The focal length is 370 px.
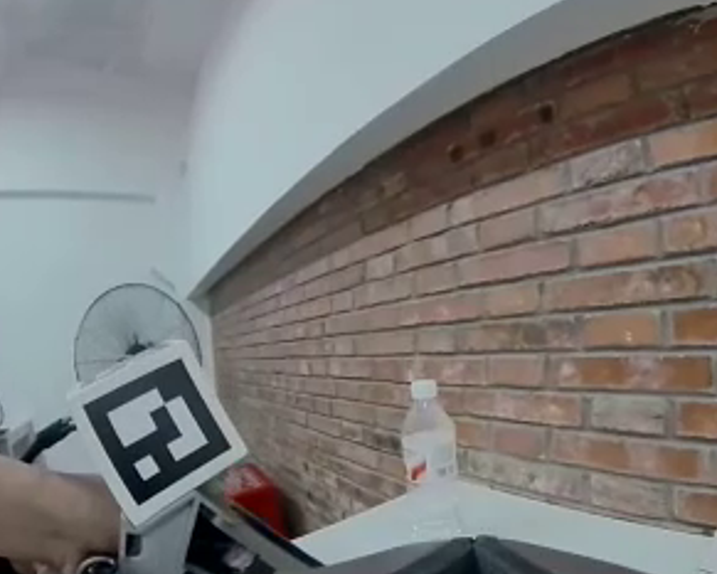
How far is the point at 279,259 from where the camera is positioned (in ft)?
4.788

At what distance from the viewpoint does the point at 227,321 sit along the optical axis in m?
2.180

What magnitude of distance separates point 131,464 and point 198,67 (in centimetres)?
349.3

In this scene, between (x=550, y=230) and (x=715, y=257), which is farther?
(x=550, y=230)

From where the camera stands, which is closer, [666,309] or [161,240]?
[666,309]

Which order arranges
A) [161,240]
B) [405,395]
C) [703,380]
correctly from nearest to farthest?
[703,380] < [405,395] < [161,240]

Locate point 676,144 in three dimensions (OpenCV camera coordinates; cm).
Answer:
(38.2, -20.5, 35.7)

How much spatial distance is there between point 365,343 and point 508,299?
442 mm

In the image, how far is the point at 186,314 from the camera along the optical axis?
2634 mm

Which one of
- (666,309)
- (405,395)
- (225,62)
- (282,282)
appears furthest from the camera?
(225,62)

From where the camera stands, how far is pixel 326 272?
112.1cm

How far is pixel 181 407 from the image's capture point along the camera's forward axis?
17.2 centimetres

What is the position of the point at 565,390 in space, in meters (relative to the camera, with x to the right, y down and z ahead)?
(0.297, 0.147, 0.469)

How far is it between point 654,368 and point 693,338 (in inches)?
2.54

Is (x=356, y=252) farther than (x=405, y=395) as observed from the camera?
Yes

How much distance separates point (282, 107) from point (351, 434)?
95.7 cm

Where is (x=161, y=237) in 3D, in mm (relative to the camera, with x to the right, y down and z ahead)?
(-1388, -367, 2673)

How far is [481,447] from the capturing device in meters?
0.597

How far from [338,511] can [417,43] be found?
1222 millimetres

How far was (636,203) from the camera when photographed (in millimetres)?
401

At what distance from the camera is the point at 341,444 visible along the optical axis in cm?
104.2

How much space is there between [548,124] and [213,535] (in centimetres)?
64.4

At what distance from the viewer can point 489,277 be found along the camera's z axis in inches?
24.02
